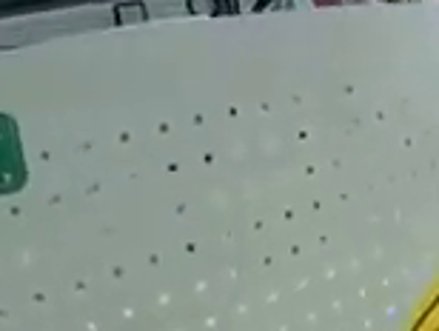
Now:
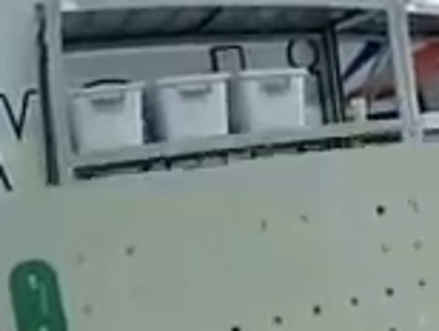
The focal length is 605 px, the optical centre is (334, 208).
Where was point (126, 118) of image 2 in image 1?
hidden
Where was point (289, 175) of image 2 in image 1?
[211, 37]
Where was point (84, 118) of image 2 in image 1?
out of view
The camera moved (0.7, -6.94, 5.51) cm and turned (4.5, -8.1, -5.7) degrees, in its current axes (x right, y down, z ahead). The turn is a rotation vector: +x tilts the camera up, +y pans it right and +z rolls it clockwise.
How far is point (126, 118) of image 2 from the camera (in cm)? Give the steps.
In image 1: hidden, so can't triangulate
Depth by eye ≈ 208.7 cm
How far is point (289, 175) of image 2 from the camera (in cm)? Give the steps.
In image 1: (211, 37)
Lens distortion: too large to triangulate
Depth by eye ≈ 33.9 cm
